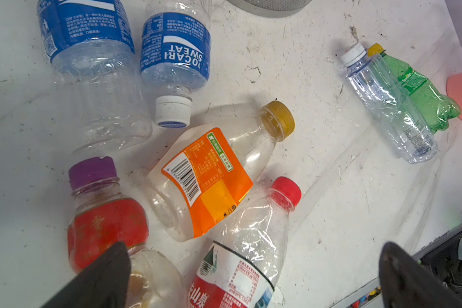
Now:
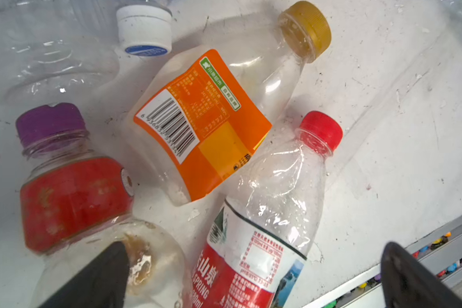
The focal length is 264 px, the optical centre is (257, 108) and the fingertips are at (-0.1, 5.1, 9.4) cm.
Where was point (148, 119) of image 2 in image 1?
[172, 172]
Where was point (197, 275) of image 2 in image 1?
[190, 302]
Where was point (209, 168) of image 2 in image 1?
[207, 213]
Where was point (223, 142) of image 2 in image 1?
[217, 194]
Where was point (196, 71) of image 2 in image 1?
[203, 141]
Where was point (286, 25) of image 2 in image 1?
[265, 115]
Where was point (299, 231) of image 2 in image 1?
[270, 265]
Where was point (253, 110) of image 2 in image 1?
[241, 172]
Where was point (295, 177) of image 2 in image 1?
[266, 227]
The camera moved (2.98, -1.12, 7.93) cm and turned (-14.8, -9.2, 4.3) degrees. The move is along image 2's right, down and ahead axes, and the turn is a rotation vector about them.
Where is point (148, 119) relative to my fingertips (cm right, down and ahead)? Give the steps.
Match in image 1: (172, 172)
Lens distortion: small
Without the rotation = (172, 172) rotated by (14.8, 9.2, -4.3) degrees = (221, 106)
Parallax in x = 221 - 148 = 73 px
Pixels from centre = 221 - 257 = -36 px
Depth = (focal length * move right - pixels from centre * move ahead) / parallax = (264 * 2.98 - (-36) * 7.93) / 73 = (786.72 - (-285.48)) / 73 = 1072.2 / 73 = 14.7 cm
Right of the camera = (x - centre x) * depth / focal length = (148 - 257) * 14.7 / 264 = -6.1 cm
Down from the camera = (y - centre y) * depth / focal length = (119 - 108) * 14.7 / 264 = 0.6 cm
From the fingertips = (right, down, depth) - fingertips = (-6.1, 0.6, 14.7) - (-0.1, 5.1, 9.4) = (-6.0, -4.5, 5.3) cm
If I closed now, would that point be between the fingertips? no
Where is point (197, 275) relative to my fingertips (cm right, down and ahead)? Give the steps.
Match in image 1: (190, 302)
Lens distortion: small
Without the rotation = (190, 302) rotated by (14.8, 9.2, -4.3) degrees = (250, 211)
Parallax in y = 211 - 275 = -64 px
Pixels from centre = 211 - 108 = 103 px
Depth = (focal length * move down - pixels from centre * move ahead) / parallax = (264 * (-1.12) - 103 * 7.93) / (-64) = (-295.68 - 816.79) / (-64) = -1112.47 / (-64) = 17.4 cm
Right of the camera: about -3.9 cm
Down from the camera: about 10.4 cm
From the fingertips = (right, down, depth) - fingertips = (-3.9, 10.4, 17.4) - (-0.1, 5.1, 9.4) = (-3.8, 5.3, 8.0) cm
If I closed now, would that point be between the fingertips? no
